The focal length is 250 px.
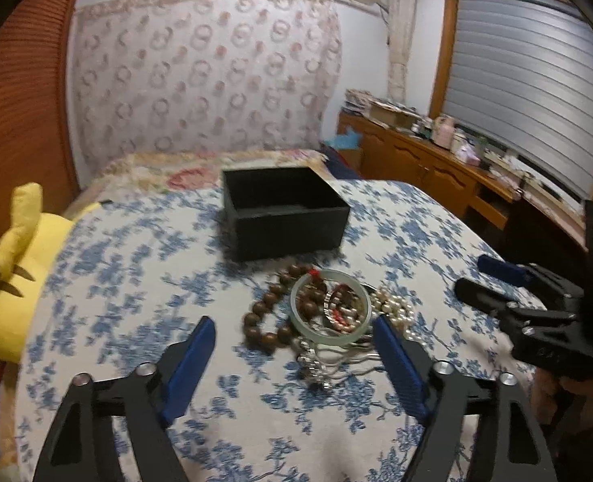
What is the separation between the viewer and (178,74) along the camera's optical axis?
1469mm

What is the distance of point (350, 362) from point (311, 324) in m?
0.047

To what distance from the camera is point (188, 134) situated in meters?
1.804

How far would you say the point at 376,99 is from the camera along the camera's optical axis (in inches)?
68.12

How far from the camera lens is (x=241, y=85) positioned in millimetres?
1728

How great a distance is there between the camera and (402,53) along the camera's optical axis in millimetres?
1586

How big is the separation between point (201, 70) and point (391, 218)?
1968 mm

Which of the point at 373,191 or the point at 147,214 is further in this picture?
the point at 373,191

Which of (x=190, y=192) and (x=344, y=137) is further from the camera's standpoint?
(x=344, y=137)

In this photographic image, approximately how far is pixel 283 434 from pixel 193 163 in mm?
1347

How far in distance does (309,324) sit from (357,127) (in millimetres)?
2111

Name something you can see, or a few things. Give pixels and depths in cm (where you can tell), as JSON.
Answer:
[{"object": "black box", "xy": [283, 212]}, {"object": "flowered bedspread", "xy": [133, 261], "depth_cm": 23.8}]

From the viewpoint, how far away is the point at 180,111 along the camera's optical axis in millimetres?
1665

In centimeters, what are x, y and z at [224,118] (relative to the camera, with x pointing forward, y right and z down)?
(185.2, -59.9, -103.8)

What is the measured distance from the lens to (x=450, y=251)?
33.0cm

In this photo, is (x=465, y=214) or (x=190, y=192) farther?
(x=465, y=214)

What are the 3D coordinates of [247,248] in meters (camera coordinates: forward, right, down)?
(0.246, -0.049, 0.007)

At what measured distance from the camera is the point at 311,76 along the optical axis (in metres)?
1.839
